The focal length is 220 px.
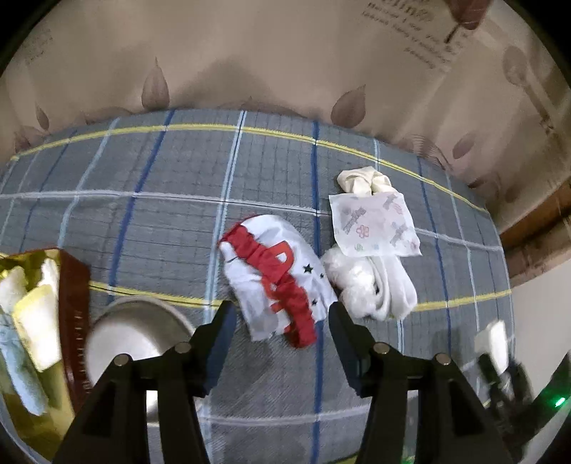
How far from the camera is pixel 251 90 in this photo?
9.33 inches

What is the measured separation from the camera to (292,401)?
0.163m

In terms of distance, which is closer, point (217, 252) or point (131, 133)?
point (217, 252)

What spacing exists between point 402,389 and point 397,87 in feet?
1.085

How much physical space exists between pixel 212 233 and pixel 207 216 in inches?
0.81

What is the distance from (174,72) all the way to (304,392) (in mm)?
394

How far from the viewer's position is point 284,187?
246 mm

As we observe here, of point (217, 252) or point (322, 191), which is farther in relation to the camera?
point (322, 191)

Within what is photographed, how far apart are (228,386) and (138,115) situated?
37.0 cm

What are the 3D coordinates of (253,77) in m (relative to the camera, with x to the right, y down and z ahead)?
(-0.037, -0.216, 0.219)

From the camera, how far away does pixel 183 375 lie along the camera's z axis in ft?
0.198

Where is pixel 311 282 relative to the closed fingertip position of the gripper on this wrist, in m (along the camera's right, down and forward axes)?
(0.026, -0.003, 0.058)

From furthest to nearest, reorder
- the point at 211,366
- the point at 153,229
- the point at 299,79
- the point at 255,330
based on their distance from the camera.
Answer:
the point at 299,79
the point at 153,229
the point at 255,330
the point at 211,366

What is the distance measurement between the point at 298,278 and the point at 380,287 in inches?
3.11

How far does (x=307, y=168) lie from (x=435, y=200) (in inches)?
9.71

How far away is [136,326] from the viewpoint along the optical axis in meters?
0.127

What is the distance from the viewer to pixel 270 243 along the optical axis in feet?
0.622

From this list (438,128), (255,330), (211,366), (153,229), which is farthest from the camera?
(438,128)

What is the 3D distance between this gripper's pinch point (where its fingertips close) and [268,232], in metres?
0.077

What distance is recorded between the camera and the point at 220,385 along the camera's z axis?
0.157 metres

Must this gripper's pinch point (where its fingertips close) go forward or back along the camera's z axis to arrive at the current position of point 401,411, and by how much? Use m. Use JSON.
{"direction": "back", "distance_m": 0.088}

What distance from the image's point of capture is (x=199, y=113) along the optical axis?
249mm

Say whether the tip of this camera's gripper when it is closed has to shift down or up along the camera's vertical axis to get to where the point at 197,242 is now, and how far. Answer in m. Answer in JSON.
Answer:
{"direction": "up", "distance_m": 0.039}

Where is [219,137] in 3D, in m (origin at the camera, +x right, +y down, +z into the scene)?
(-0.080, -0.139, 0.247)

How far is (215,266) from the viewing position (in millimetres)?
197

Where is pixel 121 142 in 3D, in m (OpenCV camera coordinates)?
(-0.223, -0.145, 0.219)

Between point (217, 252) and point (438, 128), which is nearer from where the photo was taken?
point (217, 252)
